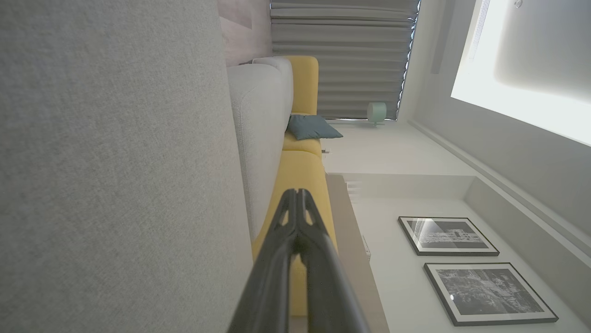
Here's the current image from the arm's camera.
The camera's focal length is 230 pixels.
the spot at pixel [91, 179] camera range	13.7 centimeters
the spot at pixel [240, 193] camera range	48.3 centimeters
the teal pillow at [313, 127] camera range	201.3 centimeters
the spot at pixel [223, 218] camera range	34.9 centimeters
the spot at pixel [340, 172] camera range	213.7 centimeters
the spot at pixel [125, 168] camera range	16.3 centimeters
